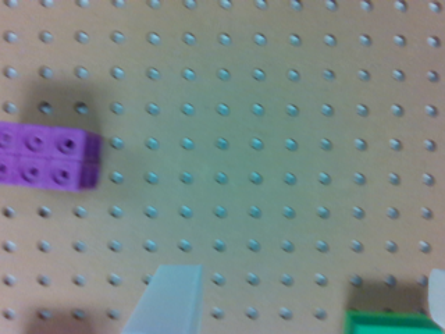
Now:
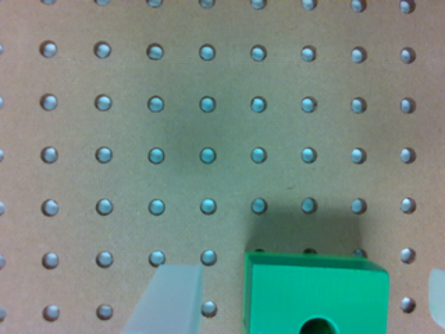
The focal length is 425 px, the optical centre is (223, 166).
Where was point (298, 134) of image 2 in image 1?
[383, 232]
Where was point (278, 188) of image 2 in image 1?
[369, 268]
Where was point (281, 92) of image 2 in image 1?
[372, 203]
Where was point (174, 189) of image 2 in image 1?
[298, 268]
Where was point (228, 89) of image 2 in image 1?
[336, 201]
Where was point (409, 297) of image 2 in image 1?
out of view
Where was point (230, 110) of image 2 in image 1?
[336, 215]
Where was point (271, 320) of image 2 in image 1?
out of view
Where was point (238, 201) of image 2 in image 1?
[341, 276]
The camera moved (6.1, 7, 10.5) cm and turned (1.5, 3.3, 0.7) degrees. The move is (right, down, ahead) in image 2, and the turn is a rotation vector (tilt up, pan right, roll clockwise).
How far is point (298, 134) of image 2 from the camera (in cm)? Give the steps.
Same point in image 1: (383, 232)
Lens distortion: small
With the camera's turn undone = (383, 232) rotated by (-1.5, -3.3, -0.7) degrees = (357, 240)
Disparity in y = 240 - 134 = 106 px
Pixels from centre = 240 - 166 = 74 px
Depth = (focal length · move down - pixels from centre · move ahead) / disparity = (425 · 7 - 74 · 10.5) / 106 = (2975 - 777) / 106 = 2198 / 106 = 20.7 cm
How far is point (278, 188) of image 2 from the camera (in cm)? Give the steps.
Same point in image 1: (369, 268)
Lens distortion: small
With the camera's turn undone = (369, 268) rotated by (-1.5, -3.3, -0.7) degrees = (344, 276)
Disparity in y = 276 - 188 = 88 px
Pixels from centre = 276 - 166 = 110 px
Depth = (focal length · move down - pixels from centre · move ahead) / disparity = (425 · 7 - 110 · 10.5) / 88 = (2975 - 1155) / 88 = 1820 / 88 = 20.7 cm
